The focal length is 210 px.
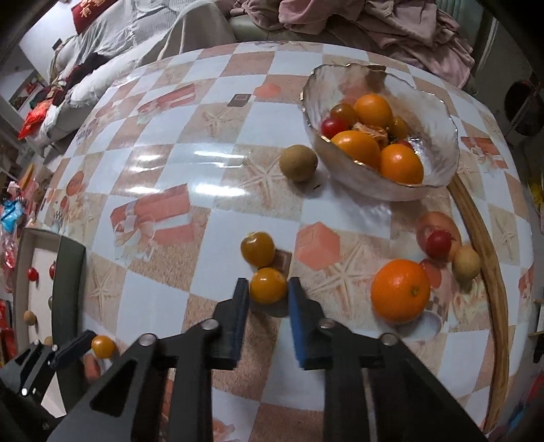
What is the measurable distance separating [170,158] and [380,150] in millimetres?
178

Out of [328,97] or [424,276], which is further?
[328,97]

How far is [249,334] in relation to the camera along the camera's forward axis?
12.2 centimetres

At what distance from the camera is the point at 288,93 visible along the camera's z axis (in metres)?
0.185

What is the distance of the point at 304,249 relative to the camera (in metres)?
0.134

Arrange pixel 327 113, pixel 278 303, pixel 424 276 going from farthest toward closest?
pixel 327 113
pixel 278 303
pixel 424 276

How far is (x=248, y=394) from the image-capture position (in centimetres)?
10.8

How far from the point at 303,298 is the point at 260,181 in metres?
0.092

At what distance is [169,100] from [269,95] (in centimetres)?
13.6

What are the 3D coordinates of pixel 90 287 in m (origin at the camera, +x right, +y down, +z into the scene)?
(-0.173, 0.054, 0.146)

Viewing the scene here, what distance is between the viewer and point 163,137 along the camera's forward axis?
0.187 metres

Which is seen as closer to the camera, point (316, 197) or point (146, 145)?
point (316, 197)

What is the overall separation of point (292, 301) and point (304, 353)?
36mm

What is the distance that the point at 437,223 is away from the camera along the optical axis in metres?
0.125

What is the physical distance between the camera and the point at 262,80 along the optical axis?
198mm

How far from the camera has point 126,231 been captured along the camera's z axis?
157mm

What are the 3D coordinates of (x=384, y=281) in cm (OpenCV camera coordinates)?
(6.5, 2.7, 10.0)

